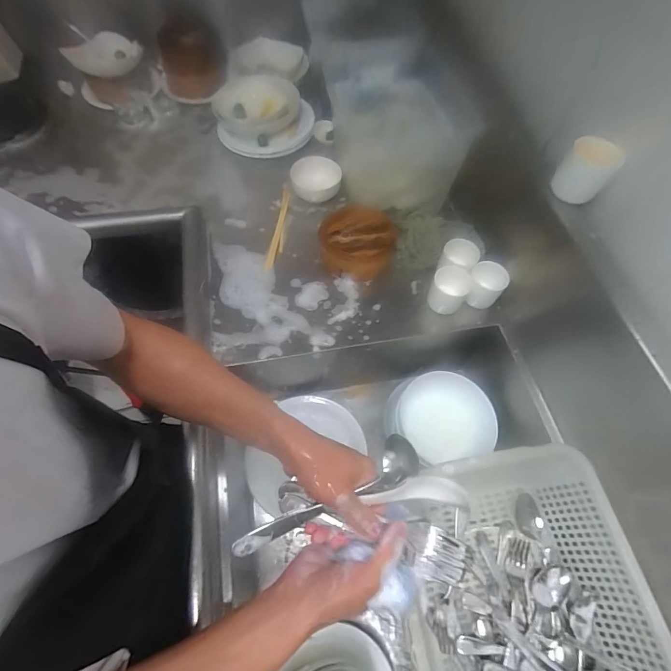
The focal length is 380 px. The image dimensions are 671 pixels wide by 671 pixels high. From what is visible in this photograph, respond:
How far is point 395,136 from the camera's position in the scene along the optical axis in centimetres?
87.6

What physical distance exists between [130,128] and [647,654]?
4.610ft

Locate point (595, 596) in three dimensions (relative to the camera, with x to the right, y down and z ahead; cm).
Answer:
(36.6, 36.6, 53.6)

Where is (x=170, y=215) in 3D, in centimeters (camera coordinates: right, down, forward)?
(-31.5, -22.9, 72.9)

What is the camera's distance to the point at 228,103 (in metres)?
0.95

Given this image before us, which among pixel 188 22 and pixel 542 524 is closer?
pixel 542 524

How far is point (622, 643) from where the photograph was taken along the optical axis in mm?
503

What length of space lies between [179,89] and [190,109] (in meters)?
0.08

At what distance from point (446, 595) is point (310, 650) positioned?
0.740ft

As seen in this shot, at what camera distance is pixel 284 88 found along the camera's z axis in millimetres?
1033

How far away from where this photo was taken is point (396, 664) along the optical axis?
623 millimetres

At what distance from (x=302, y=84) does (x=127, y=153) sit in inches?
21.96

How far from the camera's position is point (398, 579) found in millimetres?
364

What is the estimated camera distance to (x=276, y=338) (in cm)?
67.7

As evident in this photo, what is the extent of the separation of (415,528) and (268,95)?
1103 millimetres

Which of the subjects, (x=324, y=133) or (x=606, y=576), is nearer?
(x=606, y=576)

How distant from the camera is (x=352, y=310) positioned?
71.5 centimetres

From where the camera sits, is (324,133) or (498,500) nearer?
(498,500)

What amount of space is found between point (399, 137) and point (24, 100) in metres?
0.98

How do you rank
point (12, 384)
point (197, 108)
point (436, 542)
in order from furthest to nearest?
point (197, 108)
point (436, 542)
point (12, 384)

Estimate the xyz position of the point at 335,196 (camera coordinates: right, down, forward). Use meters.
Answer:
(0.001, -0.309, 0.846)

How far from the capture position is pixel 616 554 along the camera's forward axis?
0.51 metres

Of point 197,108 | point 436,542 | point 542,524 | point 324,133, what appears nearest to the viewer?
point 436,542
